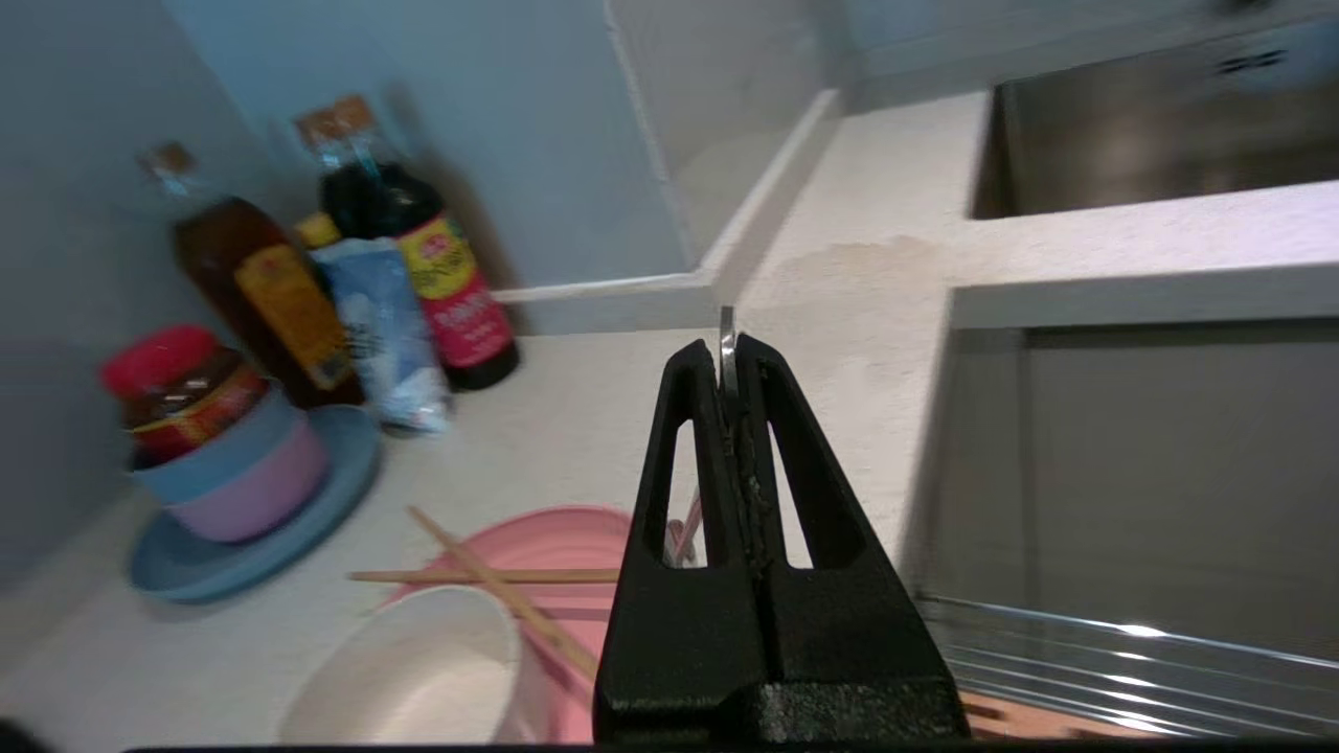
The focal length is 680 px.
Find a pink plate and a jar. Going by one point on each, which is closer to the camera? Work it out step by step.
Pink plate: at (560, 537), depth ~ 38.4 cm
Jar: at (183, 380), depth ~ 47.2 cm
Comparison: 38.4 < 47.2
Closer: pink plate
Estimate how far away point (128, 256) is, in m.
0.584
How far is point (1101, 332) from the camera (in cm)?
48.6
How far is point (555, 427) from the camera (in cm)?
52.2
